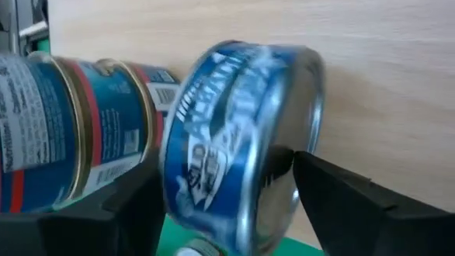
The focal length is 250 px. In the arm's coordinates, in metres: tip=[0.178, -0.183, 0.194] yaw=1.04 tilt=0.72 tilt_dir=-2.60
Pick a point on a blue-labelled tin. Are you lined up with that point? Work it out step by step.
Blue-labelled tin: at (245, 132)
Going straight down, the gripper lands at: (234, 161)
Offset right in the image ≈ 0.022 m
Offset up in the image ≈ 0.016 m
Image right, in the arm's axes = (cos(yaw), sin(yaw)) = (cos(1.04), sin(1.04)) = (0.506, 0.862)
Image up, in the arm's axes = (-sin(yaw), cos(yaw)) = (-0.862, 0.506)
Move = offset right × image right + offset up × image up = 0.022 × (0.506, 0.862) + 0.016 × (-0.862, 0.506) = (-0.003, 0.027) m
Goal = tip + move = (0.178, -0.183) + (-0.003, 0.027) = (0.175, -0.156) m
Length of the move = √((-0.003)² + 0.027²) = 0.027 m
Lined up (within 0.02 m)? 0.027 ≥ 0.02, so no
